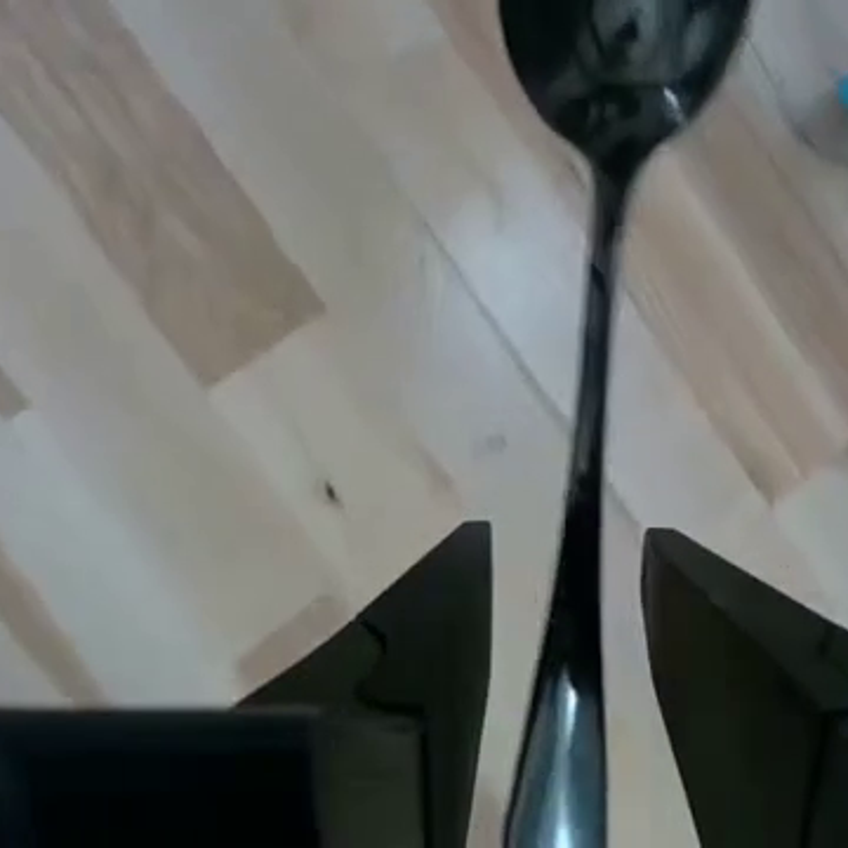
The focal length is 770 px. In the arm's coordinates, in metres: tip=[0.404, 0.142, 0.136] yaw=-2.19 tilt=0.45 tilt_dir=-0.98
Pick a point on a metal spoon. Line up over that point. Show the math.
Metal spoon: pixel (623, 60)
Going straight down, the gripper lands at: (457, 510)
Offset right in the picture ≈ 0.007 m
Offset up in the picture ≈ 0.073 m
Picture right, in the arm's axes = (cos(yaw), sin(yaw)) = (cos(-2.19), sin(-2.19)) = (-0.580, -0.814)
Picture up, in the arm's axes = (-sin(yaw), cos(yaw)) = (0.814, -0.580)
Move = offset right · picture right + offset up · picture up = 0.007 · (-0.580, -0.814) + 0.073 · (0.814, -0.580) = (0.055, -0.048) m
Goal = tip + move = (0.404, 0.142) + (0.055, -0.048) = (0.459, 0.094) m
Length of the move = √(0.055² + (-0.048)²) = 0.073 m
Lined up before the move (within 0.02 m)? 0.073 ≥ 0.02, so no
